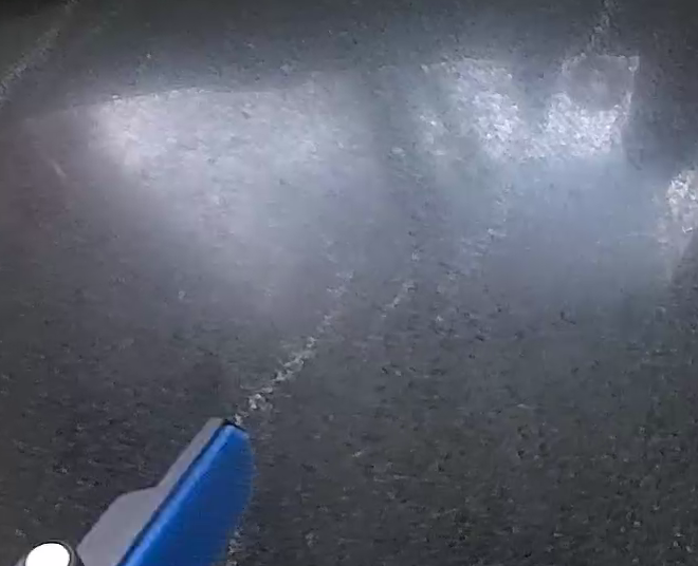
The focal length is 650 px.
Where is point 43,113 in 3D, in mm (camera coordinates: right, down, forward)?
(-170, -85, 315)

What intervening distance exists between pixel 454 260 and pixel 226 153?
4.34 inches

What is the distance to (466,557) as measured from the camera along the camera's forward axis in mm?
184

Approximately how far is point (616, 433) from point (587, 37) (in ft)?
0.56

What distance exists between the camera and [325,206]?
247mm

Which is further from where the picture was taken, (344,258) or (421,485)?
(344,258)

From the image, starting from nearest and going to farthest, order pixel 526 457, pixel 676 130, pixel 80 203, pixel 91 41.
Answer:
pixel 526 457 → pixel 676 130 → pixel 80 203 → pixel 91 41

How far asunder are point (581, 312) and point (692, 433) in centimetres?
5.5

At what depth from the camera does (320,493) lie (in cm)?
20.3

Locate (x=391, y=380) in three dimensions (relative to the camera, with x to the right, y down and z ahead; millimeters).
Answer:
(14, 32, 213)

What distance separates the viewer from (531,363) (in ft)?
0.67

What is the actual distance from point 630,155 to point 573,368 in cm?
8.8

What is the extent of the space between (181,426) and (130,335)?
0.143 feet

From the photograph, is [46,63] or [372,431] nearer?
[372,431]

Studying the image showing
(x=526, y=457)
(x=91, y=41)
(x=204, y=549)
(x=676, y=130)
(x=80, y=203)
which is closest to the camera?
(x=204, y=549)

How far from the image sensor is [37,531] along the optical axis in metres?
0.22

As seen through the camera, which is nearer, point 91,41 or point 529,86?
point 529,86

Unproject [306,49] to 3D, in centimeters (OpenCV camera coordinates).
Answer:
(-2.3, -10.7, 28.7)

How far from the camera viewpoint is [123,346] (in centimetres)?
24.2

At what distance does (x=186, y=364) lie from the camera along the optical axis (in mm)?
233

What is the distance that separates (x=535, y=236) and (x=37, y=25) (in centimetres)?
33.6

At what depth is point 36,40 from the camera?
1.151ft

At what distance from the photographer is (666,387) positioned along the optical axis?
0.19 metres
